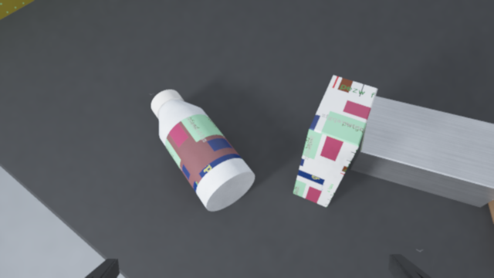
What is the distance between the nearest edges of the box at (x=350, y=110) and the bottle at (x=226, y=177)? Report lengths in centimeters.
about 3.4 centimetres
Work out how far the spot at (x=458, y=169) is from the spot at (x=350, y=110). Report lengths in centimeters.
about 12.0 centimetres
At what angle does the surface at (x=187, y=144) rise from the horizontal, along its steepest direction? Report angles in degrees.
about 27 deg
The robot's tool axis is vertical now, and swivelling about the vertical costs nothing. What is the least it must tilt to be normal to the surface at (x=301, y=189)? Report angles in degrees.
about 90 deg
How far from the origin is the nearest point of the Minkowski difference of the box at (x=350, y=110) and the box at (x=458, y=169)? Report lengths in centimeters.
about 0.8 centimetres
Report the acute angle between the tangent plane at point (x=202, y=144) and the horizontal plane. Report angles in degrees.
about 2 deg
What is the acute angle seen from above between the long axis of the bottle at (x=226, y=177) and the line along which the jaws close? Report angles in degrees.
about 56 deg
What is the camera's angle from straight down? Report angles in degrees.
about 33 deg
